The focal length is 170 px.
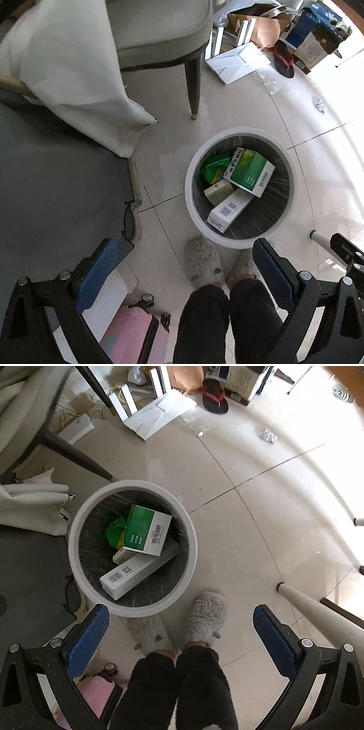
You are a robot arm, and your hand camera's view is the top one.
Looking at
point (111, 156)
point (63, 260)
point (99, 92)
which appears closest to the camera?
point (99, 92)

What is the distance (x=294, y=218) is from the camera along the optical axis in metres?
0.585

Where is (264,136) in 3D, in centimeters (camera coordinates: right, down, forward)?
(17.0, -9.6, 31.9)

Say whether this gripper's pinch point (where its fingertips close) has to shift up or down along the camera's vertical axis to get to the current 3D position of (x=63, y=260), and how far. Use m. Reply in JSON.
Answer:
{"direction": "down", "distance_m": 0.104}

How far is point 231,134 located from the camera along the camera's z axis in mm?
327

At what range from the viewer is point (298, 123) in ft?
1.843

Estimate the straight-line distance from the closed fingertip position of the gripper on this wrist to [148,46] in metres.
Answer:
0.215

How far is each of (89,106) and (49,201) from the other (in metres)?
0.173

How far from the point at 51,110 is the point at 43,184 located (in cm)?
12.4

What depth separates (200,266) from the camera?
21.28 inches

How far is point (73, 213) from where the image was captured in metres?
0.295

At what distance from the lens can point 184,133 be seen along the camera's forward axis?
594mm

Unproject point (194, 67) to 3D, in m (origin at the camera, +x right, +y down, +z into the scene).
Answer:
(0.023, -0.202, 0.256)

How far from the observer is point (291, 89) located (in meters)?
0.553

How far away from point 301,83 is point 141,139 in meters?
0.748

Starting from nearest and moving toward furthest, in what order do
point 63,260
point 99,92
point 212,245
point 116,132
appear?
point 99,92 → point 63,260 → point 116,132 → point 212,245

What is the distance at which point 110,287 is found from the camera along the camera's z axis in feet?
1.583

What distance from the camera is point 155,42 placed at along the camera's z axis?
159 millimetres

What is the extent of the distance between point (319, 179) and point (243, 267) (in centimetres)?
49.2

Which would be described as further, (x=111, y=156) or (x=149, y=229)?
(x=149, y=229)

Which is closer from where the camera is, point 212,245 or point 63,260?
point 63,260

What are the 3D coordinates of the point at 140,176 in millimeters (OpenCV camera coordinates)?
(-149, -22, 610)

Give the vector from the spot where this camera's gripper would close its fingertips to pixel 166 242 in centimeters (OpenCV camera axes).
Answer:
(-5.6, 18.6, 48.8)

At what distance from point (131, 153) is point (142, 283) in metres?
0.537

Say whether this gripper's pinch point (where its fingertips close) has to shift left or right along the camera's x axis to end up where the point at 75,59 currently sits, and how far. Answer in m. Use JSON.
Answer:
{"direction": "left", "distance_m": 0.130}

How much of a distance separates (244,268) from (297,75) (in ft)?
2.786

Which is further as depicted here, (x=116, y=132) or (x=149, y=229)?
(x=149, y=229)
